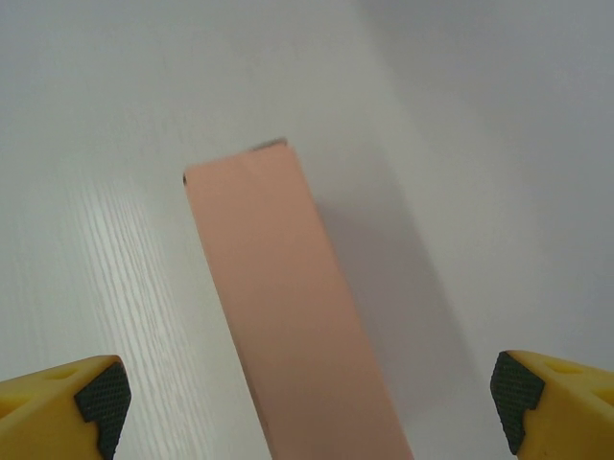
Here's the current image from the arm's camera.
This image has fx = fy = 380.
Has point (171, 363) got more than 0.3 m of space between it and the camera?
No.
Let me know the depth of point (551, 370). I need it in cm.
7.8 cm.
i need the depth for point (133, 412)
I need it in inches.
8.5 in.
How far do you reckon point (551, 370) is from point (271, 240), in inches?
3.4 in.
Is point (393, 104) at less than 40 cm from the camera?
Yes.
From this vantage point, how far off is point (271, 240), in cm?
13.1 cm.
